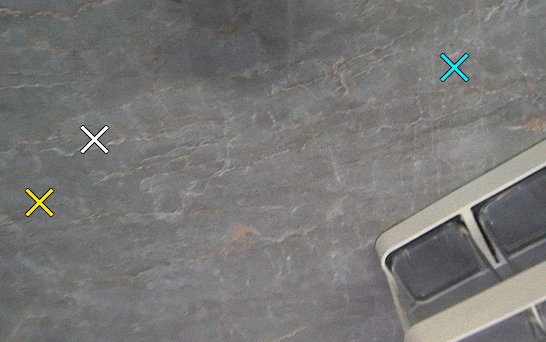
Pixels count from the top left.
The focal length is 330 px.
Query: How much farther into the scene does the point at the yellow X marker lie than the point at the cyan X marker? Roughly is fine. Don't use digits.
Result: seventy millimetres
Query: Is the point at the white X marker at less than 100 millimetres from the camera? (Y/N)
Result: N
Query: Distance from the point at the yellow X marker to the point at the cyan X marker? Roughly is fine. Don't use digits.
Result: three hundred eight millimetres
